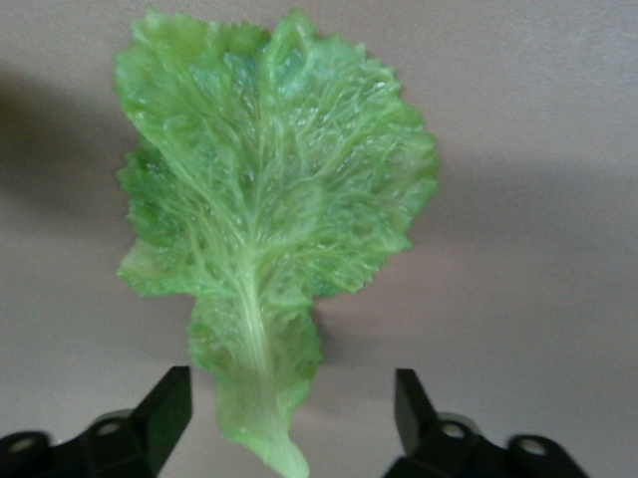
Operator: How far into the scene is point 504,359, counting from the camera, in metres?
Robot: 0.189
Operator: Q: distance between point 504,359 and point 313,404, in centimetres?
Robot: 9.9
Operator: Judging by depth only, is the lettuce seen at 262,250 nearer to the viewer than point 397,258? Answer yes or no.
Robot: Yes
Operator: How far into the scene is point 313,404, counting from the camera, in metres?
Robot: 0.200
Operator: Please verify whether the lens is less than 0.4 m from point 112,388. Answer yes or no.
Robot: Yes
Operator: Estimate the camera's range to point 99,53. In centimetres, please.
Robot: 13.8
